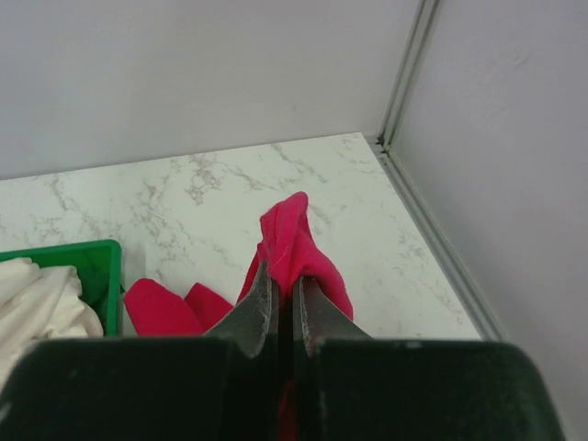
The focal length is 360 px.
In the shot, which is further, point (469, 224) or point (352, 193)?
point (352, 193)

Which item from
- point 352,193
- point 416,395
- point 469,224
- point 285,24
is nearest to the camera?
point 416,395

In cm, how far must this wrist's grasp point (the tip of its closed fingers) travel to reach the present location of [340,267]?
43.4

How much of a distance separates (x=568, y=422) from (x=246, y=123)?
69.0 centimetres

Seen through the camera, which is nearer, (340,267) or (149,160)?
(340,267)

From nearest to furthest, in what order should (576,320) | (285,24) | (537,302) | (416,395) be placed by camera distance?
(416,395)
(576,320)
(537,302)
(285,24)

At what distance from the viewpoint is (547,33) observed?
42.2 cm

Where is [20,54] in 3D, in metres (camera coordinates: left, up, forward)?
(0.387, 0.238, 0.507)

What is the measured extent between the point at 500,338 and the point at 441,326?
0.368 ft

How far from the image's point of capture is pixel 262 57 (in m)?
0.60

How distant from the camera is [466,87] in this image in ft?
1.84

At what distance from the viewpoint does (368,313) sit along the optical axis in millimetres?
527

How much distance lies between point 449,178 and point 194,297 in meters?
0.48

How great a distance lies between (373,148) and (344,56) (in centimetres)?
21.9

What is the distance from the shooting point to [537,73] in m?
0.44

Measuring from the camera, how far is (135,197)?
642 mm

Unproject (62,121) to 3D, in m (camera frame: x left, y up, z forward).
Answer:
(0.388, 0.168, 0.598)

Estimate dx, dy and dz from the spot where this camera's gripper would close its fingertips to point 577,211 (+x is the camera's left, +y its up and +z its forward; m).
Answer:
(-0.342, 0.032, 0.274)

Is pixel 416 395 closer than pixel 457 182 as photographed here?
Yes

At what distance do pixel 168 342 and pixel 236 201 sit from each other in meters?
0.62

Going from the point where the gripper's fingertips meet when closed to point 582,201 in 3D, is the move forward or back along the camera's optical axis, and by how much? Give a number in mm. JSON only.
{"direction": "forward", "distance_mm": 266}

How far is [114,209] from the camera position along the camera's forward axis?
0.62 meters

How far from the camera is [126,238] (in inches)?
23.10

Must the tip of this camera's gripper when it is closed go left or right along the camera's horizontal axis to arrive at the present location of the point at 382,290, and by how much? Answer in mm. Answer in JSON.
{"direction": "right", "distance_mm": 141}

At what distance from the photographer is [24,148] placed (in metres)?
0.62

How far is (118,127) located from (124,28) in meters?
0.18

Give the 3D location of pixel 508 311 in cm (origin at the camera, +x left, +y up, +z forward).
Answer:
(-33.8, -14.1, 55.5)
